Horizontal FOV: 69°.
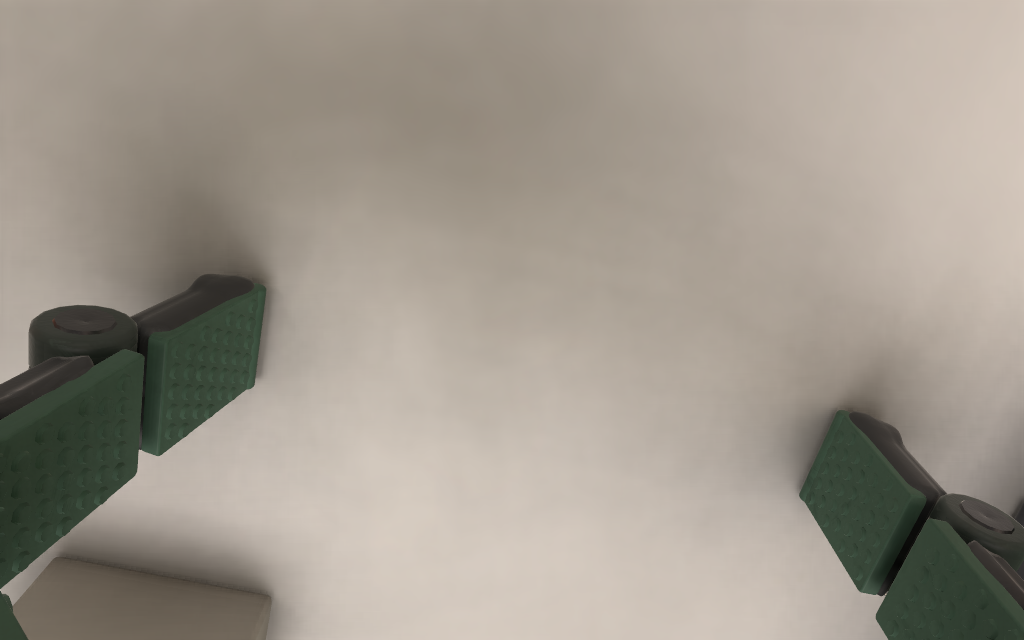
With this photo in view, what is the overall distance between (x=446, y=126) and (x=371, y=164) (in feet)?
0.06

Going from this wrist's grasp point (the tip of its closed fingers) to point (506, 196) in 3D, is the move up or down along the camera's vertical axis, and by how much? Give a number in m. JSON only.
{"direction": "up", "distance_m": 0.041}

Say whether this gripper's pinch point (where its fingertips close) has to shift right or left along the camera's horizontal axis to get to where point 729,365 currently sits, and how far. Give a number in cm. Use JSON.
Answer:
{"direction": "right", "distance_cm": 4.5}

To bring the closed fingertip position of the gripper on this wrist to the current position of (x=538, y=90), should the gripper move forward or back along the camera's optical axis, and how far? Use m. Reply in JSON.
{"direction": "back", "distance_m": 0.024}

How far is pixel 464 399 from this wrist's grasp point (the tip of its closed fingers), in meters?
0.01

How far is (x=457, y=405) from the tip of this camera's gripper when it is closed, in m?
0.02

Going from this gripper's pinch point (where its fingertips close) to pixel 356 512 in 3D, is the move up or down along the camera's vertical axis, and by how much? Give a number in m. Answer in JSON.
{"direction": "down", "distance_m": 0.031}

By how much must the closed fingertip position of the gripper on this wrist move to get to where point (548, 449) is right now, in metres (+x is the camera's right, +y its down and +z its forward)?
(0.004, 0.015, 0.004)

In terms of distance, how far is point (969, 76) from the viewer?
147 millimetres

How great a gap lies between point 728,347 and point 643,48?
6.7 centimetres

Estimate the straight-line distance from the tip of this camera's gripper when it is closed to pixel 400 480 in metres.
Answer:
0.04

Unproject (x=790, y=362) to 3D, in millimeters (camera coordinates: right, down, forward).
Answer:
(62, 10, 168)

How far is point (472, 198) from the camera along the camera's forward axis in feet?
0.51

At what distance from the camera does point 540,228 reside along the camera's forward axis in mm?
157

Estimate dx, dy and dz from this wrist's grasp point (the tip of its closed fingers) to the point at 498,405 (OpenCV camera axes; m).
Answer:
(-0.007, 0.004, 0.000)

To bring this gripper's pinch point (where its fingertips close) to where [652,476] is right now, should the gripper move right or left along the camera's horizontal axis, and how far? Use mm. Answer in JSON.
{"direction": "right", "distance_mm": 29}

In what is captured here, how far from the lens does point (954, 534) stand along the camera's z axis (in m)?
0.13

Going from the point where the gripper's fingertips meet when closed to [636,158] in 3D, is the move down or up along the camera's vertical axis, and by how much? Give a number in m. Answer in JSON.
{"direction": "up", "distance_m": 0.048}

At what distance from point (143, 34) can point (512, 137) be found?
7.3 centimetres

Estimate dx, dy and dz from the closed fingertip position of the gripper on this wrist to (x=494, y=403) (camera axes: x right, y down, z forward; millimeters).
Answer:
(-8, 4, 0)
